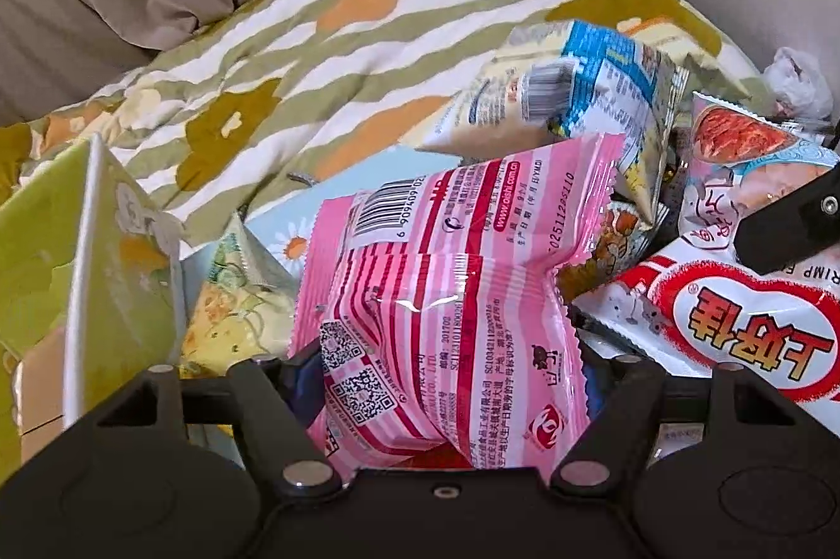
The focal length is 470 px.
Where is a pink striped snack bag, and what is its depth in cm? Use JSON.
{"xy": [449, 293], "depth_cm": 11.0}
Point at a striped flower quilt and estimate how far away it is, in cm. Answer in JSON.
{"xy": [329, 34], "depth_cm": 82.1}
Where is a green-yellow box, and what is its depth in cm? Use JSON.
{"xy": [96, 274], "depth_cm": 19.8}
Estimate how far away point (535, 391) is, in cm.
10.5
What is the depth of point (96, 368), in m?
0.167
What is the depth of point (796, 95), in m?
0.622
